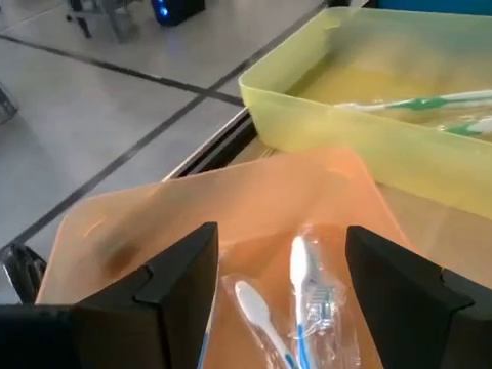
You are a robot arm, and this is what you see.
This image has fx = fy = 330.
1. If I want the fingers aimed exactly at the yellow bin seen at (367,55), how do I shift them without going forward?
12.0 cm right, 6.8 cm up.
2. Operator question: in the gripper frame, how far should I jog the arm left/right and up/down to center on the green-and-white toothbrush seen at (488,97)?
20.7 cm right, 2.9 cm up.
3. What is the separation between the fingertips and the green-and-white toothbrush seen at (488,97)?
Around 30.4 cm.
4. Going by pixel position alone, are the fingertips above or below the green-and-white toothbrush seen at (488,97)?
Below.
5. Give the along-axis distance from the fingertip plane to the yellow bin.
Around 31.8 cm.
